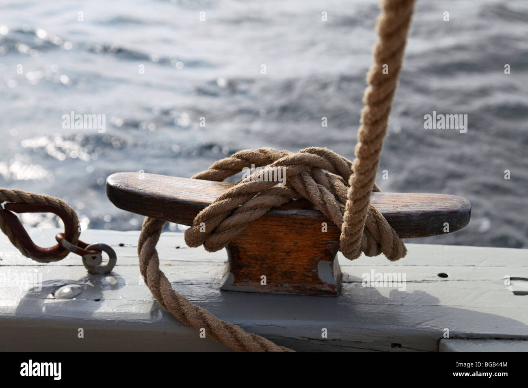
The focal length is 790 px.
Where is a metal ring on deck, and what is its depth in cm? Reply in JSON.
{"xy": [94, 260], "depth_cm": 81.6}
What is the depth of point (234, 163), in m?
0.791
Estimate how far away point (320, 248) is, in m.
0.760
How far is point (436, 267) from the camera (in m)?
0.848
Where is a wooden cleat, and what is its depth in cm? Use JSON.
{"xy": [283, 231], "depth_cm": 75.4}
